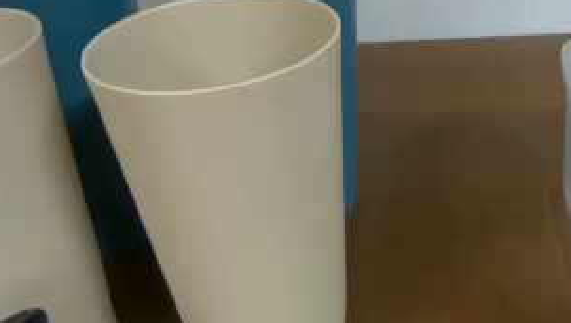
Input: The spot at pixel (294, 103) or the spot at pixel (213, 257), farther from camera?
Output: The spot at pixel (213, 257) is more distant.
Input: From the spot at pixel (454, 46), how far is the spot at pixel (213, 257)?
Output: Estimated: 43.4 centimetres.
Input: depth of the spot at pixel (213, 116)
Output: Its depth is about 18.5 centimetres.
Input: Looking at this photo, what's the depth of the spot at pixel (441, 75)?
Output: Looks like 53.8 centimetres.
